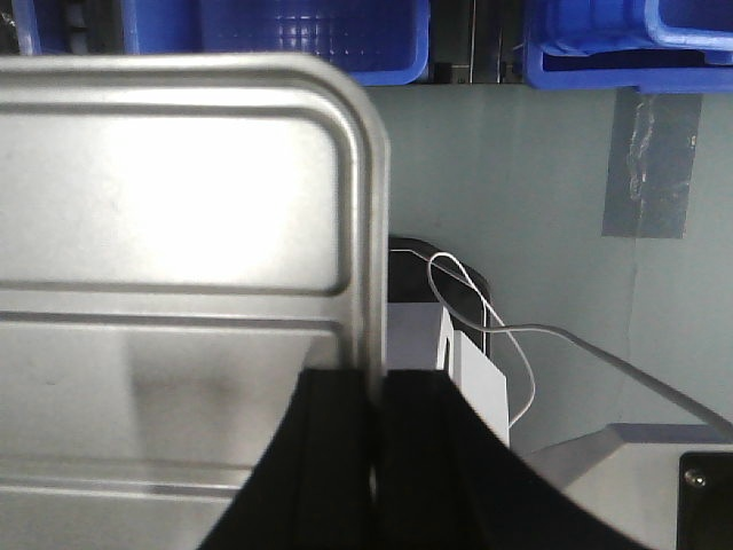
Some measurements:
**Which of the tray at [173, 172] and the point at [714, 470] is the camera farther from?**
The farther one is the point at [714, 470].

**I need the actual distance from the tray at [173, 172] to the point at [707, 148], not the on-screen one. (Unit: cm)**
Around 104.1 cm.

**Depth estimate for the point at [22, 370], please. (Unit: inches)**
Somewhere near 5.6 in.

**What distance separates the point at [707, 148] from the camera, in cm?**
It's about 95.2 cm away.

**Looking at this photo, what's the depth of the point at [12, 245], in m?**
Depth: 0.132 m.

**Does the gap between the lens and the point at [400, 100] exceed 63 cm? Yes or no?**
yes

